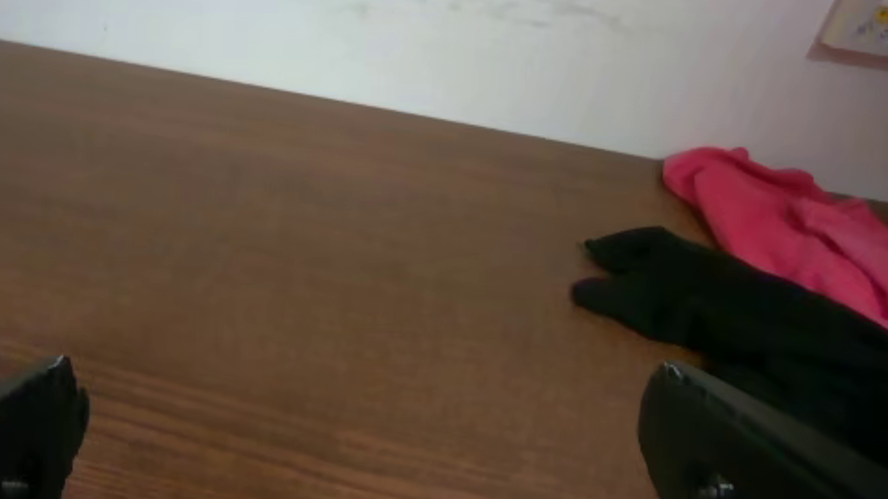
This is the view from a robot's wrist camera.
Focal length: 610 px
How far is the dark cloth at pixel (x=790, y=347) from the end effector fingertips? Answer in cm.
Close to 34.4cm.
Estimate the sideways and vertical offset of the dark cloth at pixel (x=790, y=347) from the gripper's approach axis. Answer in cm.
Go 23.8cm to the right and 15.8cm down.
